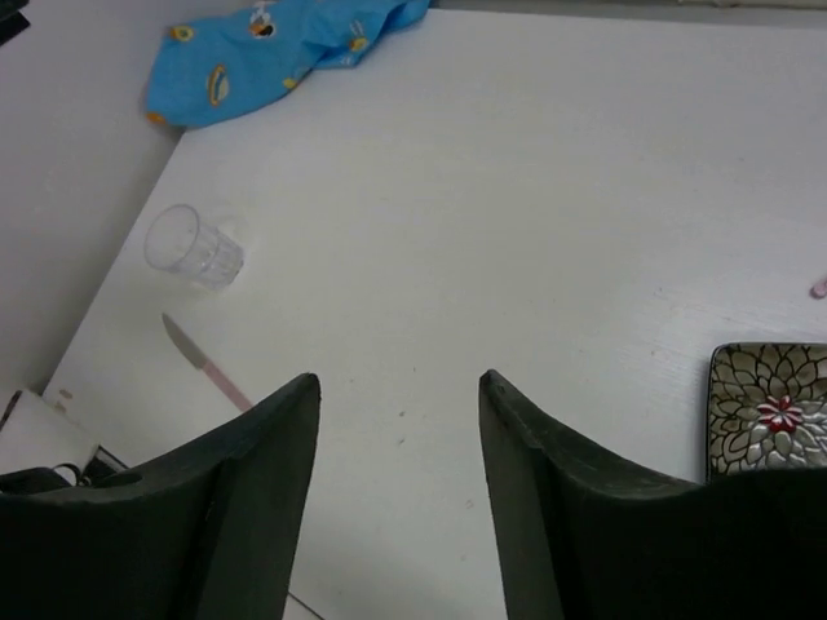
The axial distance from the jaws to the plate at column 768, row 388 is 5.0in.
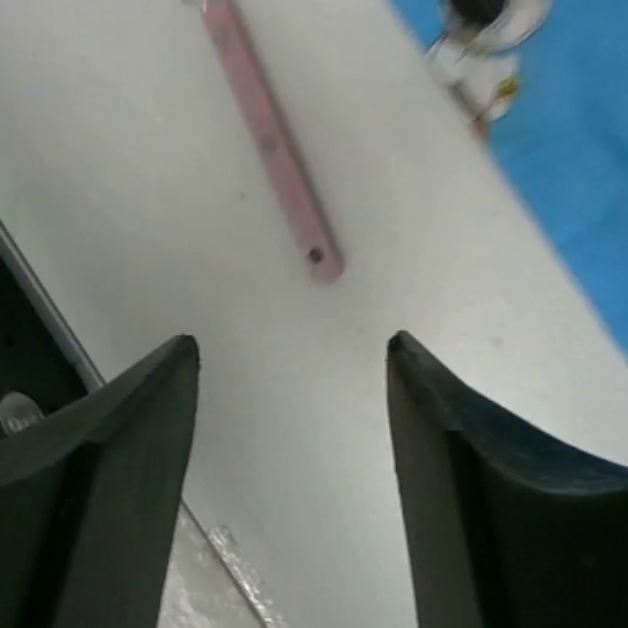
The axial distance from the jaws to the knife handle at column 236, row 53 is 5.4in.
